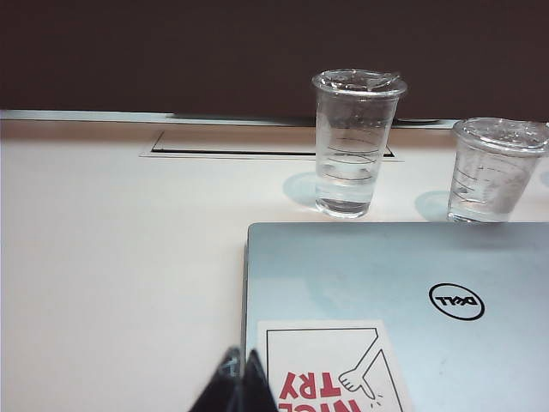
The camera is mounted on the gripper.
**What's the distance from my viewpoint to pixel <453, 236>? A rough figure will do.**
about 38 cm

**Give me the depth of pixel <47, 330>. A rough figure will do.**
about 28 cm

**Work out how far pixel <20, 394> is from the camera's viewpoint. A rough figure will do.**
about 24 cm

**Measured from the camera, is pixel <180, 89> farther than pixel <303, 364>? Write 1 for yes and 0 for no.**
1

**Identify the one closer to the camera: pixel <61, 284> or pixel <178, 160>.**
pixel <61, 284>

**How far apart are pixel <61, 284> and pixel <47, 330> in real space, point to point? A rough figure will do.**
about 5 cm

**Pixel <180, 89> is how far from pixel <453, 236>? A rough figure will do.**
about 49 cm

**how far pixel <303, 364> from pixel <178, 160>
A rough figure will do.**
about 39 cm

